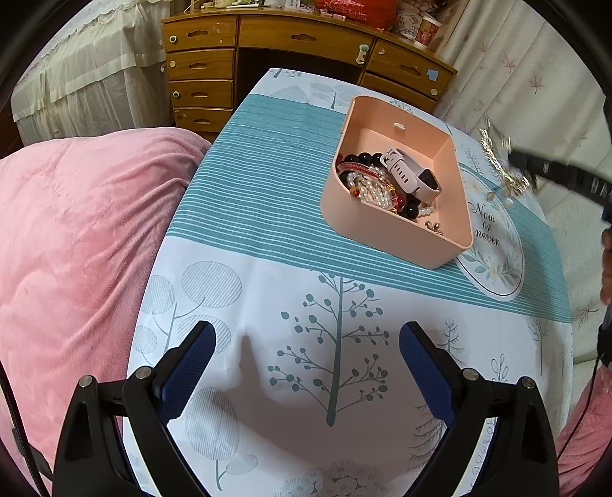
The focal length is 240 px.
Between the spot at pixel <320, 164> and the spot at pixel <214, 209>, the lens is nearest to the spot at pixel <214, 209>.
Depth-wise, the spot at pixel <361, 163> exceeds the spot at pixel <349, 406> by 8 cm.
The depth at the spot at pixel <411, 434> is 13 cm.
In this image, the depth of the spot at pixel <177, 211> is roughly 17 cm.
The spot at pixel <228, 296> appears at a camera distance of 15 cm.
The straight-line distance between the spot at pixel <177, 211> and the spot at pixel <361, 163> is 17 cm.
Measured in 3D, the distance from the spot at pixel <349, 406> to the spot at pixel <214, 209> is 18 cm.
